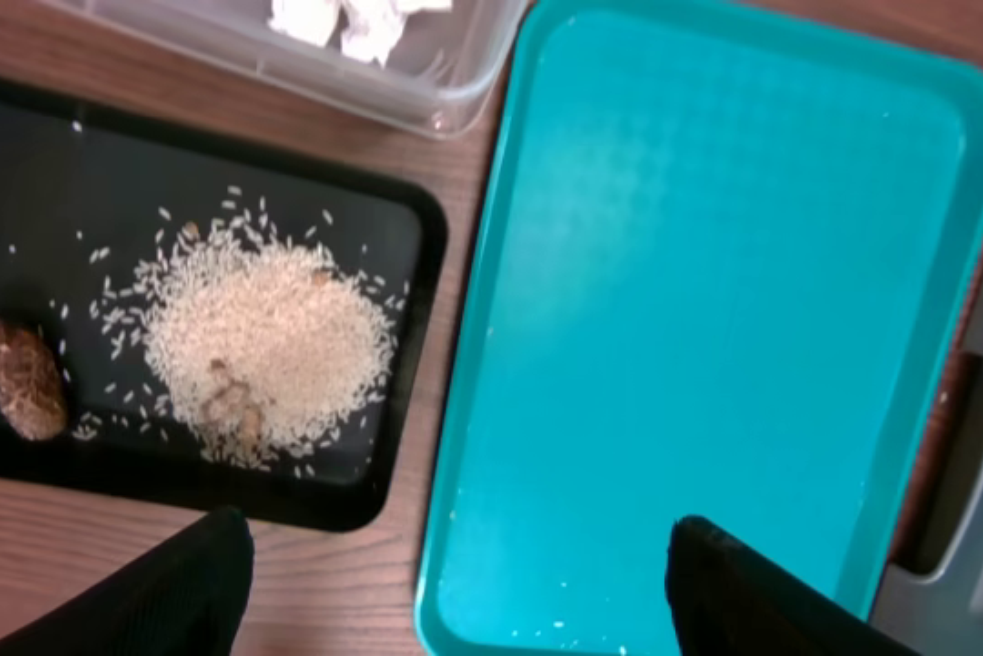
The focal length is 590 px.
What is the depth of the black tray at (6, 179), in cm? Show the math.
Actual size ≈ 19.7 cm
Edge pixels: (102, 491), (166, 125)
Apparent size = √((166 - 102)² + (491 - 125)²) = 372 px
Depth = focal length × actual size / apparent size = 590 × 19.7 / 372 = 31.2 cm
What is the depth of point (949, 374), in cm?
38.9
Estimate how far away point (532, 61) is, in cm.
32.0
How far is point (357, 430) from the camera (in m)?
0.342
